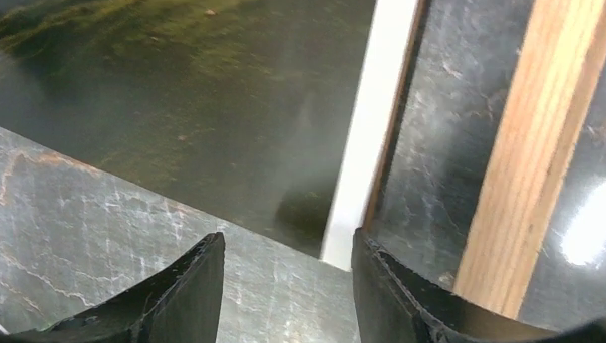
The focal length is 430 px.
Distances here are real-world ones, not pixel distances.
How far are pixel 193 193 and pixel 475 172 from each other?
11.6 cm

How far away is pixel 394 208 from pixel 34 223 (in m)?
0.228

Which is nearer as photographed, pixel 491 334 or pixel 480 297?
pixel 491 334

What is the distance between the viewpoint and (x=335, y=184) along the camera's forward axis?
0.159 m

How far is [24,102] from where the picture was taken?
0.238 metres

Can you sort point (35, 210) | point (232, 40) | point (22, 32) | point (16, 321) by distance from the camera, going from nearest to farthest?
1. point (232, 40)
2. point (22, 32)
3. point (35, 210)
4. point (16, 321)

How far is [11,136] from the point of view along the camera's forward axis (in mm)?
258

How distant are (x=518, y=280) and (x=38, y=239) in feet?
0.874

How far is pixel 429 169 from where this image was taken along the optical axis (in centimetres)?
14.5

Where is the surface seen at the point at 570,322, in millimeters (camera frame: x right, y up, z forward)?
(83, -47, 133)

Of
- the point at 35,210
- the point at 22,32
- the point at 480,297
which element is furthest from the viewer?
the point at 35,210

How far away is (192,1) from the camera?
175 millimetres

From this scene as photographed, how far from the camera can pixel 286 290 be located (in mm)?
181

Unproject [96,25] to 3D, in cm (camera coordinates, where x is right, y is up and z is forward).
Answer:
(-9.6, 6.8, 20.2)

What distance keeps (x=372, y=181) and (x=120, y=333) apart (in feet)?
0.344

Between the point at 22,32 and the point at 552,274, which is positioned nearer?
the point at 552,274

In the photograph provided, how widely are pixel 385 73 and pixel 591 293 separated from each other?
3.60 inches

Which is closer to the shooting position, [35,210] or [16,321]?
[35,210]

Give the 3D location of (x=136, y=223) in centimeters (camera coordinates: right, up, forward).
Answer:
(-8.5, -2.6, 21.8)

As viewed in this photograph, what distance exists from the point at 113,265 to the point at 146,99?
9.8 centimetres

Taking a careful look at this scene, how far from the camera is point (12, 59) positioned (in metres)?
0.237

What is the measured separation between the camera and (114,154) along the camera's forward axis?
210 mm

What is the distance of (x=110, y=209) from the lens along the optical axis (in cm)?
22.6
